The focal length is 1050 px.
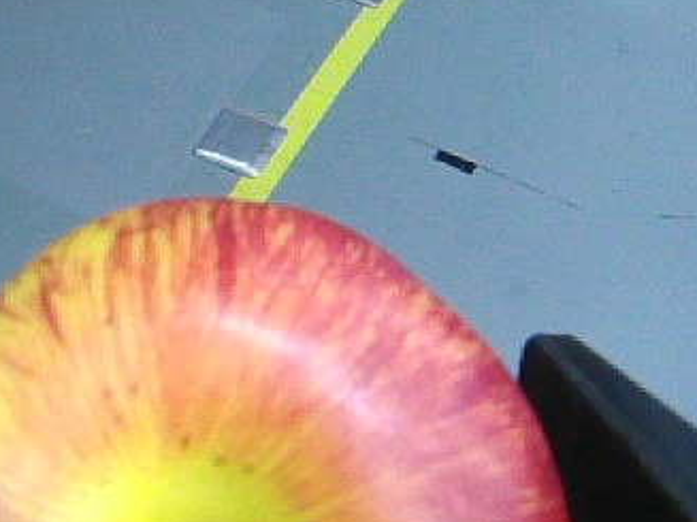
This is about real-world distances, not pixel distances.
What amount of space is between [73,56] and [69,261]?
1.72 meters

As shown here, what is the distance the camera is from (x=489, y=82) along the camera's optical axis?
173.8cm

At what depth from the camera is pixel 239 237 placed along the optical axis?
0.11 m

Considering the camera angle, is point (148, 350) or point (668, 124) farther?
point (668, 124)

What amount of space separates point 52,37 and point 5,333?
1.77 meters

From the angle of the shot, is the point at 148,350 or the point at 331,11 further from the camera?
the point at 331,11

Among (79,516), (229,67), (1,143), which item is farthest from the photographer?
(229,67)

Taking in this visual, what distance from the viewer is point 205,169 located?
1.61 m

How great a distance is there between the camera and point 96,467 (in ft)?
0.31

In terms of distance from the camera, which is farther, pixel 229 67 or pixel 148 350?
pixel 229 67

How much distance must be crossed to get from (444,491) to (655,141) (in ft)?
5.43

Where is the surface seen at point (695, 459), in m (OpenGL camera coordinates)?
(0.031, -0.017, -0.103)

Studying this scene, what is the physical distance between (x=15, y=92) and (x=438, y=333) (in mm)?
1694

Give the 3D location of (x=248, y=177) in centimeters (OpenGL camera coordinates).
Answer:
(-15.3, 12.6, -160.7)

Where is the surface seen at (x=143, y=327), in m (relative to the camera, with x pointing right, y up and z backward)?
(-0.019, -0.006, -0.100)

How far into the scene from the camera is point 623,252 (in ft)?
5.11

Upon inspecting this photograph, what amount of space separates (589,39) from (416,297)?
1.78m

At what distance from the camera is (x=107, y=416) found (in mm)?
97

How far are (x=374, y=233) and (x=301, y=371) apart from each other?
4.782ft

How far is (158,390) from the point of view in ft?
0.32

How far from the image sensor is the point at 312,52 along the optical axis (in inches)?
69.52

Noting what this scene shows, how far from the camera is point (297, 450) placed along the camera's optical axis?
98 mm

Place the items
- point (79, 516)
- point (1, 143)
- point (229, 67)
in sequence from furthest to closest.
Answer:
1. point (229, 67)
2. point (1, 143)
3. point (79, 516)
